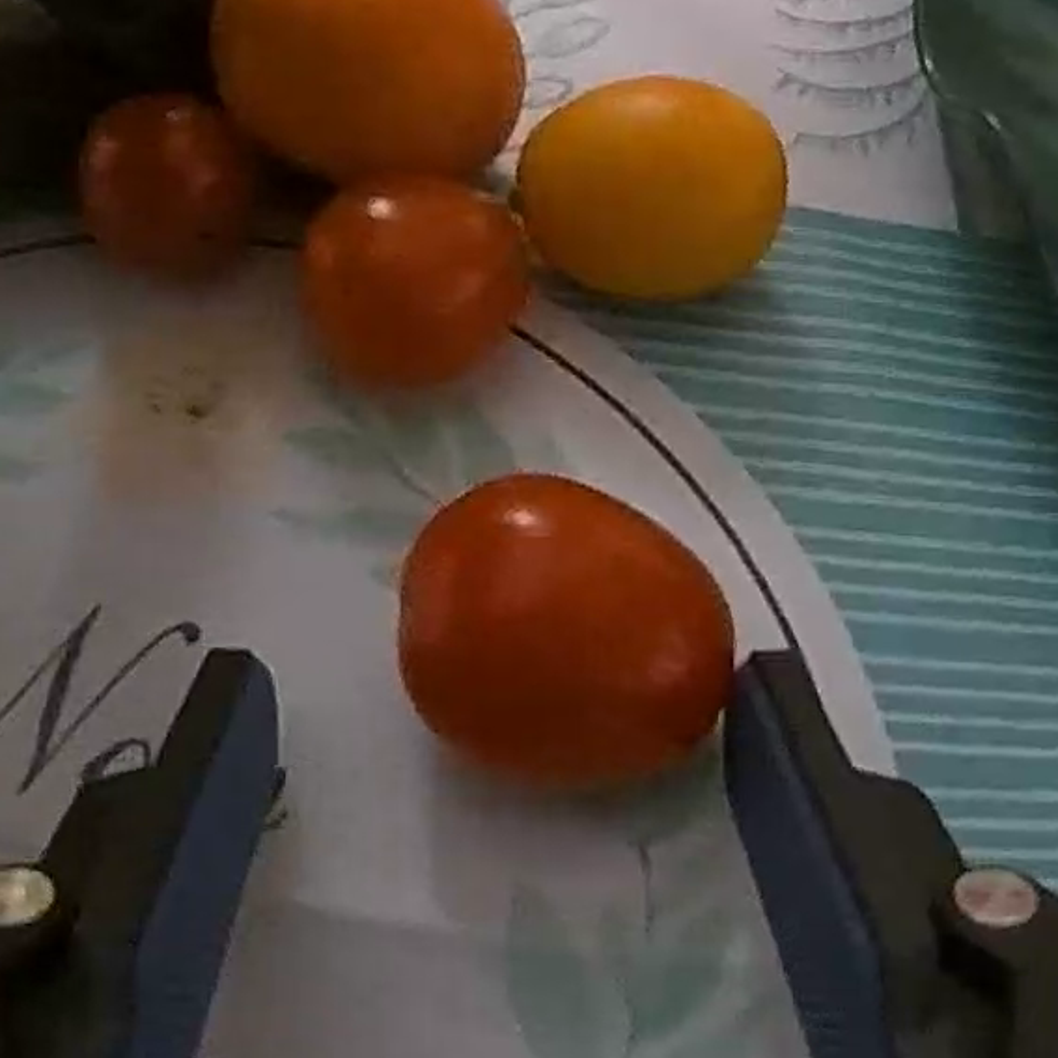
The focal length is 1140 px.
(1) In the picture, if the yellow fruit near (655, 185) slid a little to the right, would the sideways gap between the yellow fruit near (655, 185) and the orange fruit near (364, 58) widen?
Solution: yes
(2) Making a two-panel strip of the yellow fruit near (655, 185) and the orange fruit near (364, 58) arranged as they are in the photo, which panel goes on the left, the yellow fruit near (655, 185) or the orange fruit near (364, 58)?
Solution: the orange fruit
